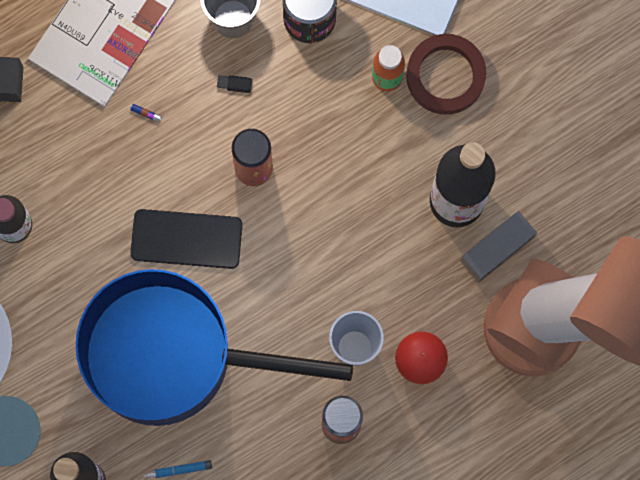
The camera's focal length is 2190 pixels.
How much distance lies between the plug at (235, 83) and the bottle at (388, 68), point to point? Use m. 0.23
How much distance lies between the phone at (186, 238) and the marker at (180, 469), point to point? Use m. 0.32
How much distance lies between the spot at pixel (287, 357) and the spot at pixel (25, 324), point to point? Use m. 0.39
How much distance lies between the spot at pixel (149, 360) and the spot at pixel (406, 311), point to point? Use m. 0.36
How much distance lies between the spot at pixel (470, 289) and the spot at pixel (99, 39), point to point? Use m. 0.62
